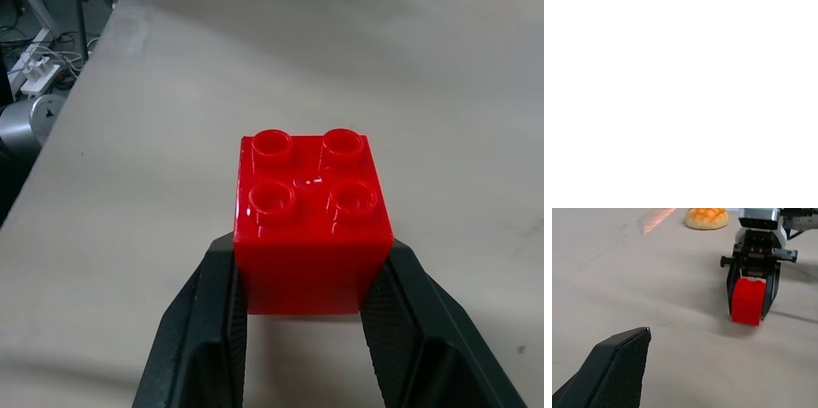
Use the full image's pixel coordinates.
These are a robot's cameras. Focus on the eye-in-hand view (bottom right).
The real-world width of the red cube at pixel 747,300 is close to 31 millimeters.
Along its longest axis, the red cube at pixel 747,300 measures 48 millimeters.
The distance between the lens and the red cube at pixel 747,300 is 273 millimeters.
